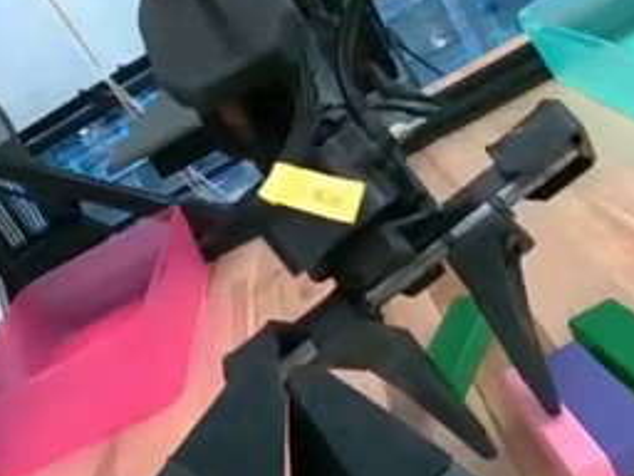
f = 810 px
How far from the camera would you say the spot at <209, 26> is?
About 30.4 centimeters.
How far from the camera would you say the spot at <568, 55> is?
About 65.9 centimeters.
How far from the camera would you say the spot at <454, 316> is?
About 44.9 centimeters.
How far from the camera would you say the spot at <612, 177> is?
About 52.6 centimeters.
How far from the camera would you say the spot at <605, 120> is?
About 61.1 centimeters.
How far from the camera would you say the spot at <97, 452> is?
About 54.3 centimeters.
